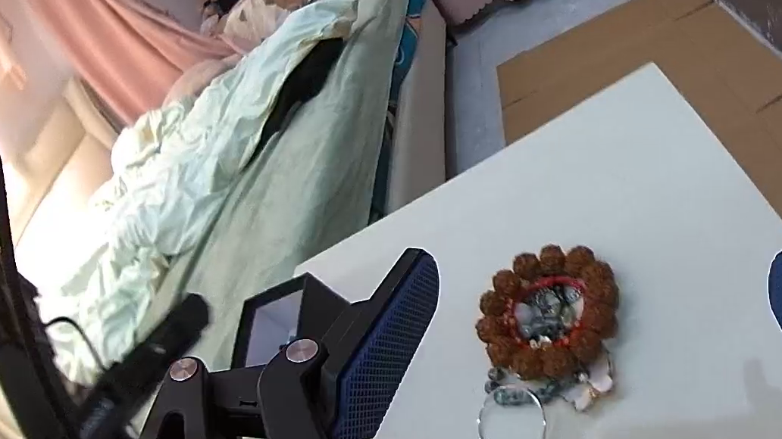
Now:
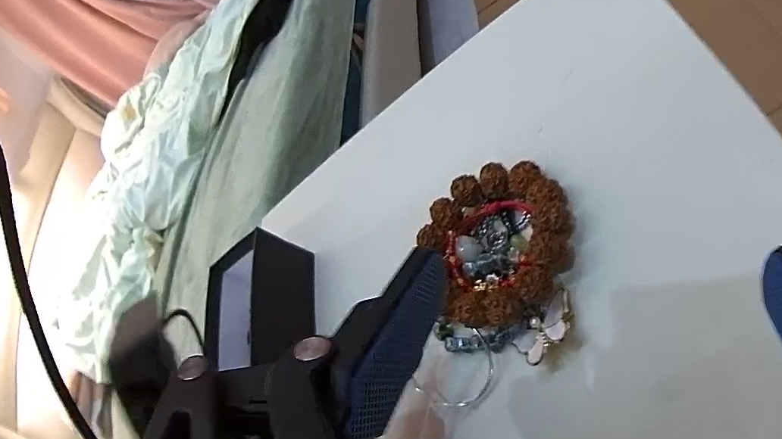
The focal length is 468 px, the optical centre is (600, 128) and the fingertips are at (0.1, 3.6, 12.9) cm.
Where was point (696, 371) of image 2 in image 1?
[723, 418]
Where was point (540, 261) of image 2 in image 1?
[594, 326]
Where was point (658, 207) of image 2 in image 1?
[694, 290]
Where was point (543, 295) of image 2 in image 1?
[594, 355]
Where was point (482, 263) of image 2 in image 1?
[538, 326]
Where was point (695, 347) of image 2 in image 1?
[722, 399]
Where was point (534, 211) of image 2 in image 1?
[589, 286]
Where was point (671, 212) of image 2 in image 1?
[704, 295]
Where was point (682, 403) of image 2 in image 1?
out of view
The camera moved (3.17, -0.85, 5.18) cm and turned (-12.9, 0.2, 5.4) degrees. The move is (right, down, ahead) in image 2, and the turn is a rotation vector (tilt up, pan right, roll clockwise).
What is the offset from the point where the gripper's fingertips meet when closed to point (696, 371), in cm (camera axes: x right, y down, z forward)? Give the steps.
Same point in image 1: (723, 418)
Lens distortion: too large to triangulate
Depth by eye ~ 16.9 cm
Right of the camera ~ 3.9 cm
Down from the camera ~ 9.9 cm
Offset = (right, down, depth) - fingertips = (3.9, 9.9, 16.9) - (0.1, 3.6, 12.9) = (3.8, 6.3, 4.0) cm
Would the fingertips close on that exact spot? no
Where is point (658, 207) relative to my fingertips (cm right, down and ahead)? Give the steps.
Same point in image 1: (694, 290)
Lens distortion: too large to triangulate
Depth by eye ~ 21.4 cm
Right of the camera = (x - centre x) * depth / focal length = (658 - 600) * 21.4 / 468 = 2.7 cm
Down from the camera = (y - centre y) * depth / focal length = (207 - 128) * 21.4 / 468 = 3.6 cm
Offset = (right, down, depth) - fingertips = (2.7, 3.6, 21.4) - (0.1, 3.6, 12.9) = (2.6, 0.0, 8.5) cm
Would the fingertips close on that exact spot? no
